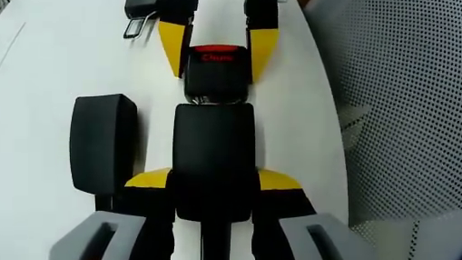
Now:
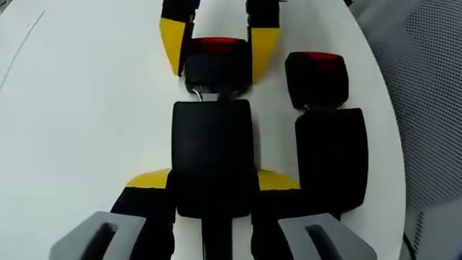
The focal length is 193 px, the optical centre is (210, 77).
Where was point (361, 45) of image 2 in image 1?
[302, 33]
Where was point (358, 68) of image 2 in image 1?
[290, 59]
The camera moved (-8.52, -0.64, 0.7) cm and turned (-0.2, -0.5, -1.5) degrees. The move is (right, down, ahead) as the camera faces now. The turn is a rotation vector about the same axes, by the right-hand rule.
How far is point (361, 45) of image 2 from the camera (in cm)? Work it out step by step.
Match in image 1: (302, 33)
Lens distortion: too large to triangulate
Depth by eye ~ 18.7 cm
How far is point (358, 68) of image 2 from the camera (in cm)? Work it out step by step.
Match in image 1: (290, 59)
Lens distortion: too large to triangulate
Depth by eye ~ 17.0 cm
